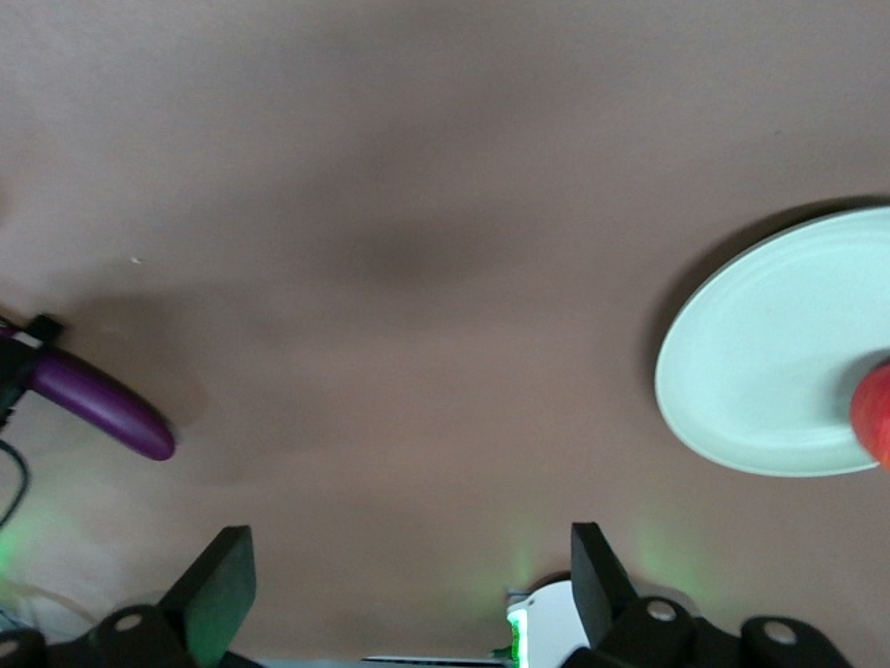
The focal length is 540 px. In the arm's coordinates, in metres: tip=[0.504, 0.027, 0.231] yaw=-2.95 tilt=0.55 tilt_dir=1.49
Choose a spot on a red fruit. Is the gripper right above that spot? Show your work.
Red fruit: at (869, 407)
Spot straight below the gripper: (485, 213)
Error right in the picture ≈ 0.257 m
Error up in the picture ≈ -0.100 m
Picture right, in the arm's axes = (cos(yaw), sin(yaw)) = (cos(-2.95), sin(-2.95)) = (-0.982, -0.190)
Picture up, in the arm's axes = (-sin(yaw), cos(yaw)) = (0.190, -0.982)
Move = error right × picture right + error up × picture up = 0.257 × (-0.982, -0.190) + (-0.100) × (0.190, -0.982) = (-0.271, 0.049) m
New position = tip + move = (0.504, 0.027) + (-0.271, 0.049) = (0.233, 0.076) m
Distance to move = √((-0.271)² + 0.049²) = 0.275 m
Lined up (within 0.02 m)? 0.275 ≥ 0.02, so no
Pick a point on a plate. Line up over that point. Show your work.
Plate: at (768, 351)
Spot straight below the gripper: (485, 213)
Error right in the picture ≈ 0.202 m
Error up in the picture ≈ -0.088 m
Picture right, in the arm's axes = (cos(yaw), sin(yaw)) = (cos(-2.95), sin(-2.95)) = (-0.982, -0.190)
Picture up, in the arm's axes = (-sin(yaw), cos(yaw)) = (0.190, -0.982)
Move = error right × picture right + error up × picture up = 0.202 × (-0.982, -0.190) + (-0.088) × (0.190, -0.982) = (-0.215, 0.048) m
New position = tip + move = (0.504, 0.027) + (-0.215, 0.048) = (0.289, 0.075) m
Distance to move = √((-0.215)² + 0.048²) = 0.220 m
Lined up already (within 0.02 m)? 0.220 ≥ 0.02, so no
